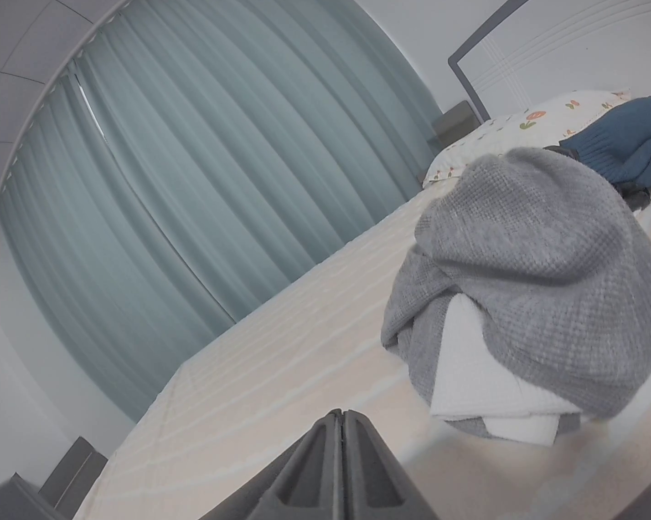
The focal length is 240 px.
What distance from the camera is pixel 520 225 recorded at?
10.9 centimetres

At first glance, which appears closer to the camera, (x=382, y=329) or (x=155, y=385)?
(x=382, y=329)

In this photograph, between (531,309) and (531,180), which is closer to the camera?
(531,309)

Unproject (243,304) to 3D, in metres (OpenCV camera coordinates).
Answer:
(-0.477, 0.251, 1.309)

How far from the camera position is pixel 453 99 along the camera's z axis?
3.541 feet

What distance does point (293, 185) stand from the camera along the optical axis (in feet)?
4.016

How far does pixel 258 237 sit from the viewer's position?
1.259m

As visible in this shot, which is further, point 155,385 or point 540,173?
point 155,385

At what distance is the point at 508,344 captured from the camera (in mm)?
90

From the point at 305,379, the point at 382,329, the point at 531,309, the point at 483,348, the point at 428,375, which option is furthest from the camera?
the point at 305,379

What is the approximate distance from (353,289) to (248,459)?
1.134 ft

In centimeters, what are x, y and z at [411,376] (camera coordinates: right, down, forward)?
(6.9, 9.1, 16.5)

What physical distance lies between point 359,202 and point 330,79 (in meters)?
0.720

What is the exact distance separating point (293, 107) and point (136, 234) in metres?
1.163

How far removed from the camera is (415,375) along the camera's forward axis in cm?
16.1

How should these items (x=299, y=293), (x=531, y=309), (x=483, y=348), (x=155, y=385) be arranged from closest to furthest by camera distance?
(x=531, y=309)
(x=483, y=348)
(x=299, y=293)
(x=155, y=385)

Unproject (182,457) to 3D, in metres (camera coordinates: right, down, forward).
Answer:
(-0.247, 0.317, 0.275)

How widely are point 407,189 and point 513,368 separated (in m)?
1.334

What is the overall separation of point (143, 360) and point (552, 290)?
6.780ft

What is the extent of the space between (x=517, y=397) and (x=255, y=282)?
1306 mm

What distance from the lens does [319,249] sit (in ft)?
4.187

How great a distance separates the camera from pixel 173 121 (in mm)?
1135

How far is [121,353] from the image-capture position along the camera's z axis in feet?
4.515
